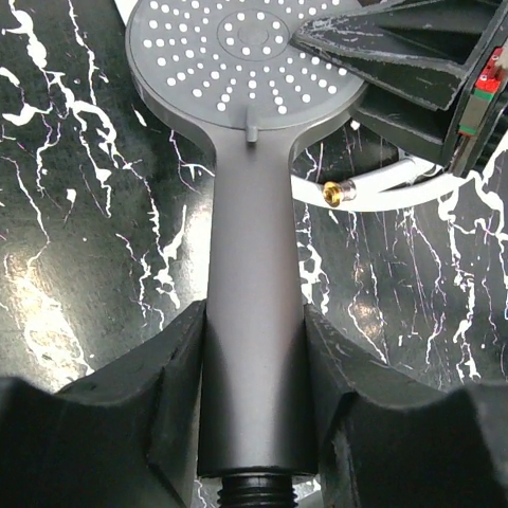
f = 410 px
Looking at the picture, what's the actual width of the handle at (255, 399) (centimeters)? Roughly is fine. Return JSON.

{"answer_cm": 3}

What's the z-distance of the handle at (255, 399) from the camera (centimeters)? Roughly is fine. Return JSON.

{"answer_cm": 11}

